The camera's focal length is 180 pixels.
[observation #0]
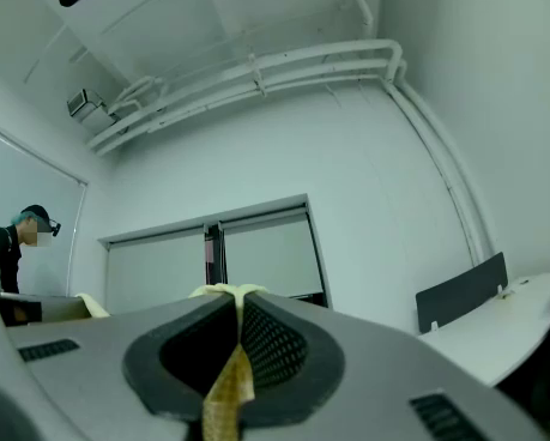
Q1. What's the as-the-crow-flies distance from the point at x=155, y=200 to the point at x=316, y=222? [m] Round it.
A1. 1.4 m

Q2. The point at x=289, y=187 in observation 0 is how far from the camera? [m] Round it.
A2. 1.3 m

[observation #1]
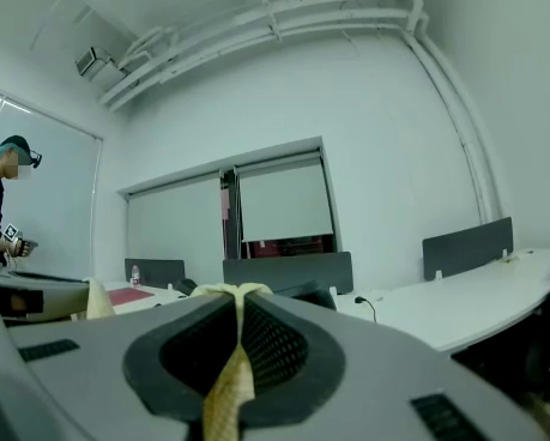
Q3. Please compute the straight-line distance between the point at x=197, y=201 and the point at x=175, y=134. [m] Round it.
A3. 0.7 m

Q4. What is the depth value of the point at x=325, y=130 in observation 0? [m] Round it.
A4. 1.4 m

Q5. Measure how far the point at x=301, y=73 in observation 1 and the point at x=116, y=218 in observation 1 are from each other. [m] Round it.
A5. 2.3 m

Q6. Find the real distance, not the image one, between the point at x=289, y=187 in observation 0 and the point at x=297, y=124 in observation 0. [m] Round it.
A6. 0.6 m

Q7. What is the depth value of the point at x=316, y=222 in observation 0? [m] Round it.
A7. 1.2 m

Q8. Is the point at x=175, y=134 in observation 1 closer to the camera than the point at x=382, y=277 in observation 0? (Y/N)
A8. N

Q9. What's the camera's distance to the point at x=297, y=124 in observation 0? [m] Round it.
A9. 1.4 m

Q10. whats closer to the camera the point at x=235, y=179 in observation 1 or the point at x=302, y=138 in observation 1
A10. the point at x=302, y=138 in observation 1

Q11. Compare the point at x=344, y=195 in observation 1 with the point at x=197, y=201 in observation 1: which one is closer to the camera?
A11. the point at x=344, y=195 in observation 1

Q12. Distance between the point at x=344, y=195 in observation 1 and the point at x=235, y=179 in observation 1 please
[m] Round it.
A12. 0.9 m

